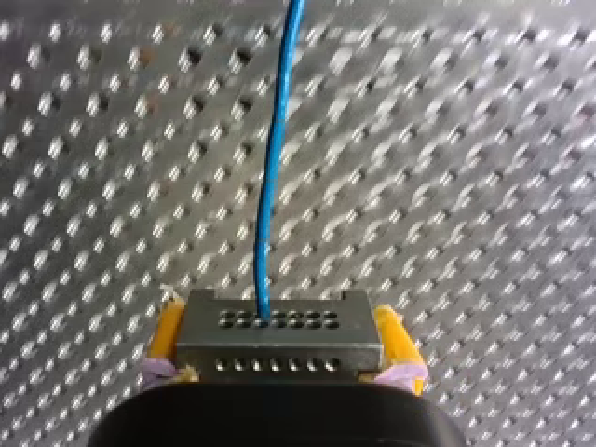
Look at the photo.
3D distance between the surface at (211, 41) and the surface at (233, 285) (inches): 5
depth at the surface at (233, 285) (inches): 11
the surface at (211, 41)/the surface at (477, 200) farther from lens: surface at (477, 200)
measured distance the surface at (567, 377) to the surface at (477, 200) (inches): 5
